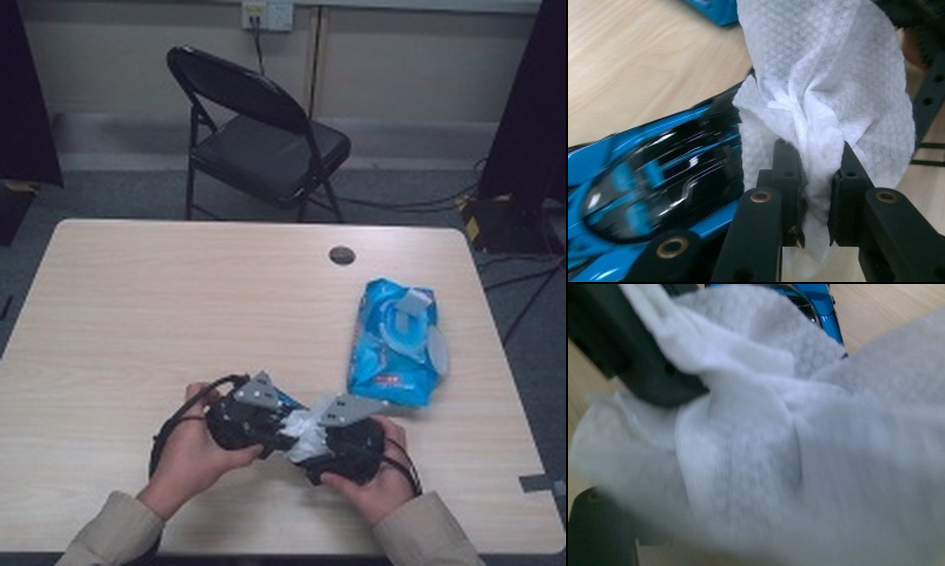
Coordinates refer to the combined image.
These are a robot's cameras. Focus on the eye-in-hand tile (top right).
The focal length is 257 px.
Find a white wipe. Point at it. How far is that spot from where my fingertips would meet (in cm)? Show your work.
Where the fingertips would meet: pixel (806, 158), depth: about 11.4 cm
White wipe: pixel (830, 88), depth: about 10.5 cm
Forward = object depth - fingertip depth = 10.5 - 11.4 = -0.9 cm
Right of the fingertips: about 0.9 cm
Down from the fingertips: about -2.9 cm
Total distance = sqrt(forward^2 + right^2 + down^2) = sqrt((-0.9)^2 + 0.9^2 + (-2.9)^2) = 3.2 cm
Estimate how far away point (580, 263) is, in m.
0.094
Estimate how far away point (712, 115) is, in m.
0.120
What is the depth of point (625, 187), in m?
0.104
